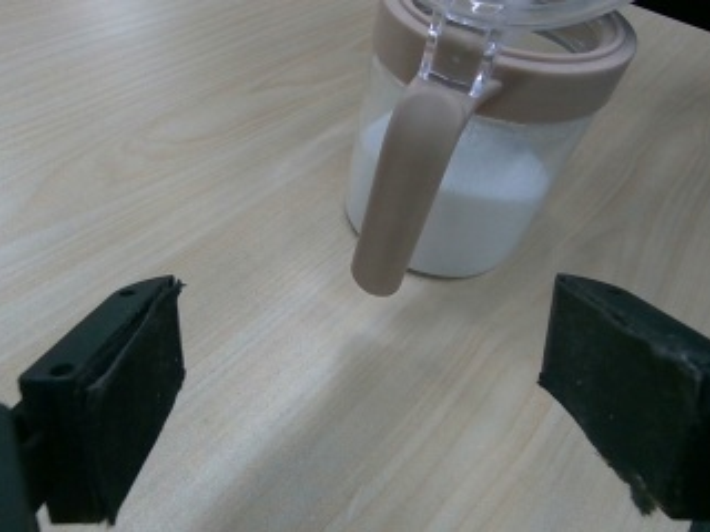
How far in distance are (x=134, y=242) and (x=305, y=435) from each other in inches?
4.07

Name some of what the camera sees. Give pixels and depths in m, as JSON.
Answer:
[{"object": "jar", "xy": [475, 167], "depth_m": 0.157}]

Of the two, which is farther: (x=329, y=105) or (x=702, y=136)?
(x=702, y=136)

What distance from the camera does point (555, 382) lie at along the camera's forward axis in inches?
3.74

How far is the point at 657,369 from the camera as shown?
2.78 inches

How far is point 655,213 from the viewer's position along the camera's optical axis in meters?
0.25

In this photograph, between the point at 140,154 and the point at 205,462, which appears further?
the point at 140,154

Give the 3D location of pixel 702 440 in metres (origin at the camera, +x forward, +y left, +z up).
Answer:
(0.066, -0.046, -0.023)

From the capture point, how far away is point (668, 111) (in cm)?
32.4

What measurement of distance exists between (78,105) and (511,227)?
219mm

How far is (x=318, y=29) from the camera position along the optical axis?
1.085 feet

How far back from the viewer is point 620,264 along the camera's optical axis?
22.3cm

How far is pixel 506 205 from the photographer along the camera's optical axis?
17.3 cm

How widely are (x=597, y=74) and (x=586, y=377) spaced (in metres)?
0.09

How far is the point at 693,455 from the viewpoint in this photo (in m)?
0.07

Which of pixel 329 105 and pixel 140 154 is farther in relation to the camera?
pixel 329 105

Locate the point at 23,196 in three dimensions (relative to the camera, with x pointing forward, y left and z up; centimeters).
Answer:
(19.5, 14.0, 3.0)
